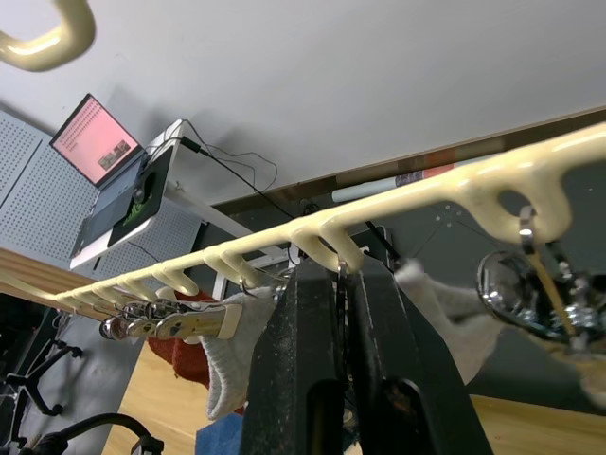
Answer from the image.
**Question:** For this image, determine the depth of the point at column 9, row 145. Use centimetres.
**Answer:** approx. 136.4cm

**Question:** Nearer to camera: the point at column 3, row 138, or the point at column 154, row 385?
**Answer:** the point at column 154, row 385

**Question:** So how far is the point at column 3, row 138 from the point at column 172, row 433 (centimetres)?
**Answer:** approx. 141.3cm

